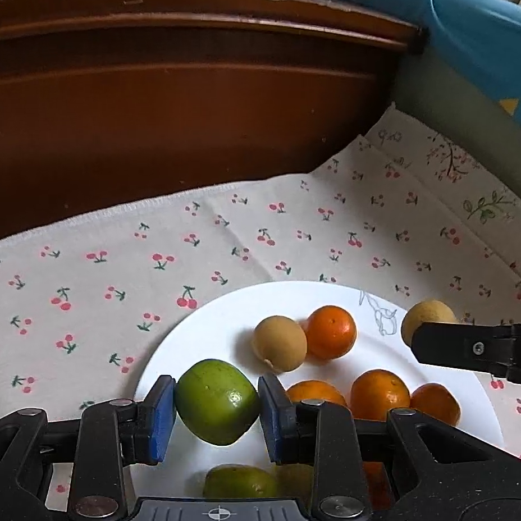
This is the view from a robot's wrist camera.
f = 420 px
To bring the wooden headboard located at column 118, row 120 to the green fruit located at column 217, row 401, should the robot move it toward the left or the right side of the image?
(A) right (B) left
=> (A)
The white plate located at column 197, row 339 doesn't move. Which way, right or left, does the wooden headboard located at column 118, row 120 need to travel in the image to reach it?
(A) right (B) left
=> (A)
The green fruit located at column 217, row 401 is fixed. To meet it, should the white plate located at column 197, row 339 go farther from the camera or closer to the camera? Choose one of those two.
(A) closer (B) farther
=> (A)
If the robot picked up the wooden headboard located at column 118, row 120 and carried it over to the green fruit located at column 217, row 401, would it move up or down in the image?
(A) down (B) up
=> (A)
quick depth q: does the wooden headboard located at column 118, row 120 need to go farther from the cam or closer to the cam to get to the green fruit located at column 217, row 401?
(A) farther (B) closer
=> (B)
Hey, can you tell me if the green fruit located at column 217, row 401 is wider than 0.07 m?
(A) Yes (B) No
=> (B)
